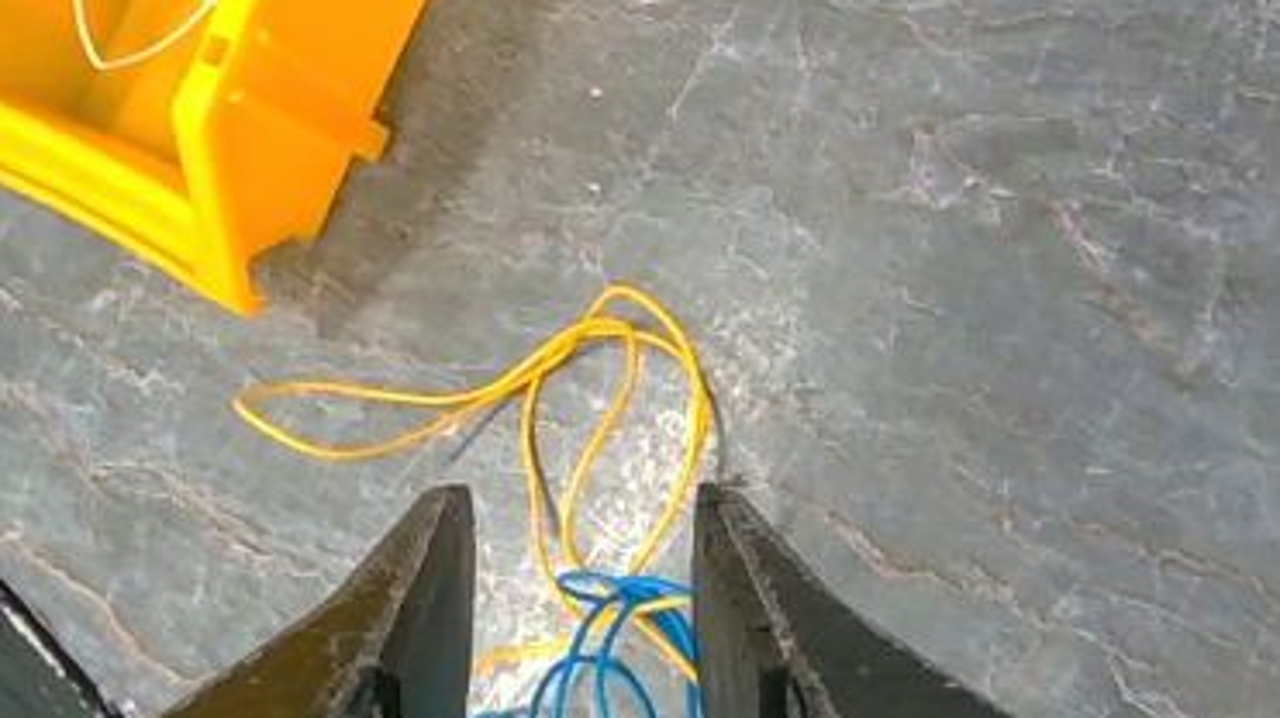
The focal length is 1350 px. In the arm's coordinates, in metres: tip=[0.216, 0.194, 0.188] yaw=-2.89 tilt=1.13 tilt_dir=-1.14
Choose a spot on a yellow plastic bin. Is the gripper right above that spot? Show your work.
Yellow plastic bin: at (208, 150)
Where the gripper would land: (865, 587)
Offset right in the image ≈ -0.132 m
Offset up in the image ≈ 0.100 m
Image right, in the arm's axes = (cos(yaw), sin(yaw)) = (cos(-2.89), sin(-2.89)) = (-0.969, -0.249)
Image up, in the arm's axes = (-sin(yaw), cos(yaw)) = (0.249, -0.969)
Move = offset right × image right + offset up × image up = -0.132 × (-0.969, -0.249) + 0.100 × (0.249, -0.969) = (0.153, -0.064) m
New position = tip + move = (0.216, 0.194) + (0.153, -0.064) = (0.369, 0.130) m
Distance to move = √(0.153² + (-0.064)²) = 0.166 m
Lined up (within 0.02 m)? 0.166 ≥ 0.02, so no
